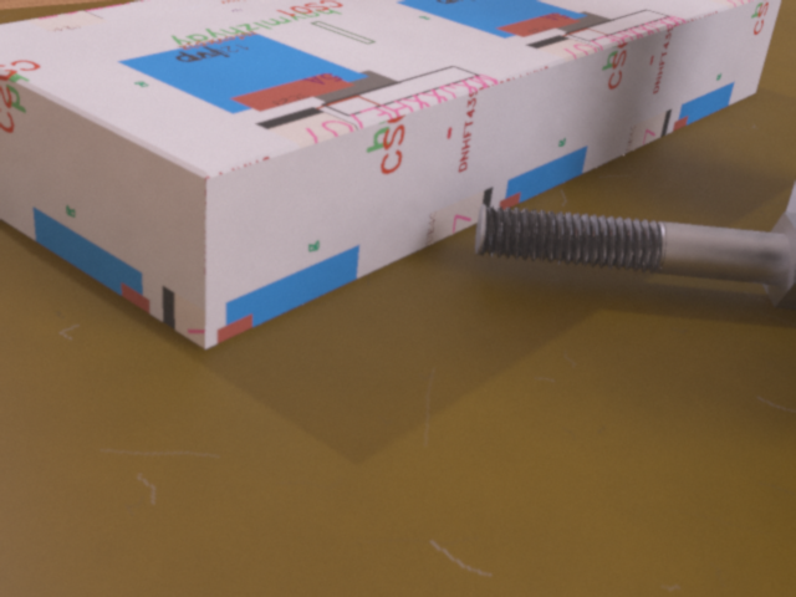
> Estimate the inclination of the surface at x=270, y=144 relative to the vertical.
89°
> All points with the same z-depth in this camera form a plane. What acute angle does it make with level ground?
60°
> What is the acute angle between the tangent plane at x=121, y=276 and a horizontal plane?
90°
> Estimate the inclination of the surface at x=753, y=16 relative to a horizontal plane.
90°
